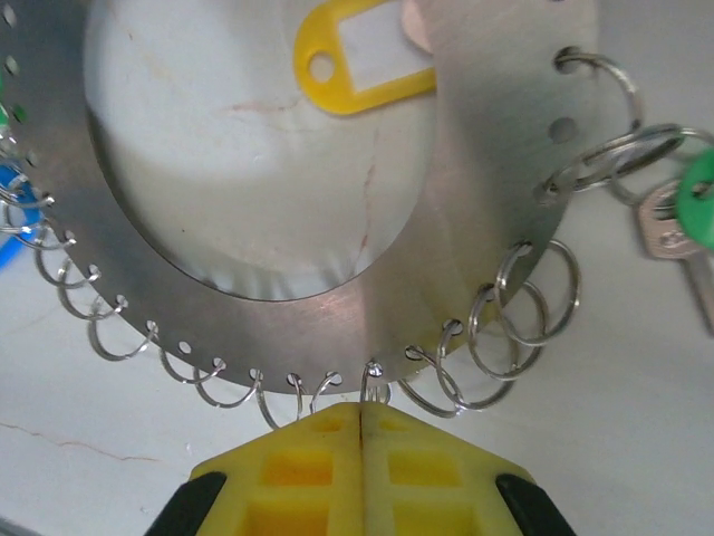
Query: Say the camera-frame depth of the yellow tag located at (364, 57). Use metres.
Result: Approximately 0.090 metres
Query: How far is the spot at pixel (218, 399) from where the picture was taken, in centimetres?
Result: Approximately 14.1 centimetres
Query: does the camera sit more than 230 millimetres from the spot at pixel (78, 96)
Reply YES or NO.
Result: NO
